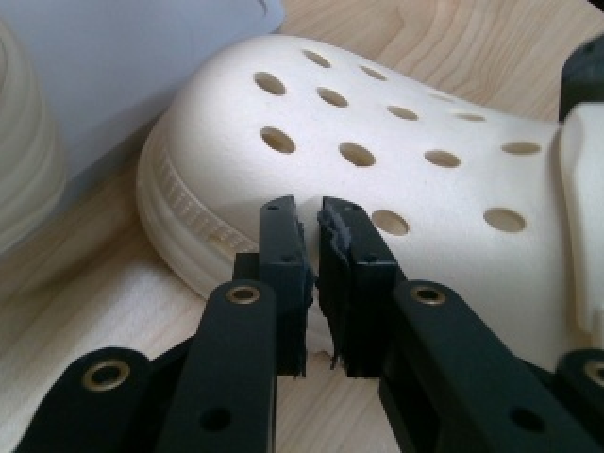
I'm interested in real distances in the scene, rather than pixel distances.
The distance separating the spot at pixel 538,348 and the spot at pixel 442,185 is roughly 4.3 cm.
As far as I can tell, the spot at pixel 491,185 is 10.3 cm from the camera.
The 3D distance between the spot at pixel 193,374 and the spot at pixel 591,167 comes to 10.6 cm.
